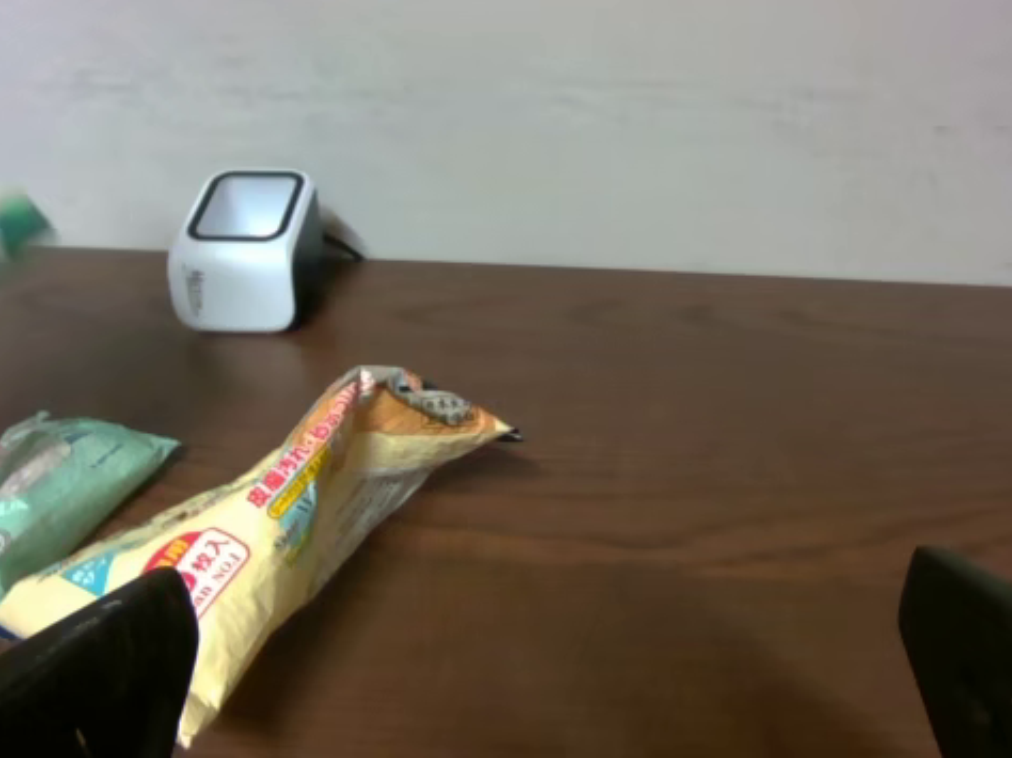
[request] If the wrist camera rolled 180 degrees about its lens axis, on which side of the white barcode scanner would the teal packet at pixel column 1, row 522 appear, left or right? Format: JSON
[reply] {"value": "right"}
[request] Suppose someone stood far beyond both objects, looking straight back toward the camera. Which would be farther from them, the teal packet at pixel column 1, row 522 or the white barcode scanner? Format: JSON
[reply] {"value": "the teal packet"}
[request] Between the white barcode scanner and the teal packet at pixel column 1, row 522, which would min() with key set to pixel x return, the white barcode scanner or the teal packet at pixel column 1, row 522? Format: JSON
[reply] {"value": "the teal packet"}
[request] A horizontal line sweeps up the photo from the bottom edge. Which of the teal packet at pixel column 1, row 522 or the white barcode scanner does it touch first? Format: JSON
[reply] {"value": "the teal packet"}
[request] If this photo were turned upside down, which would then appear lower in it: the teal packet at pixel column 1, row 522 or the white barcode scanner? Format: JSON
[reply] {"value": "the white barcode scanner"}
